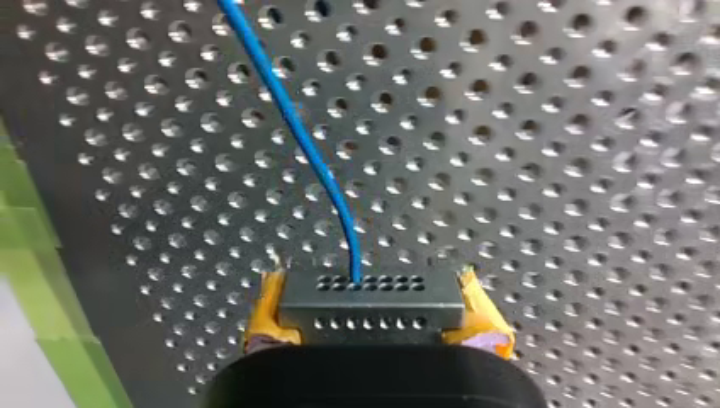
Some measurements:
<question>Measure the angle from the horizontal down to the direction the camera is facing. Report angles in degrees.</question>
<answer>61</answer>
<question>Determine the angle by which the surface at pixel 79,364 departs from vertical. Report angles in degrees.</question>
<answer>89</answer>
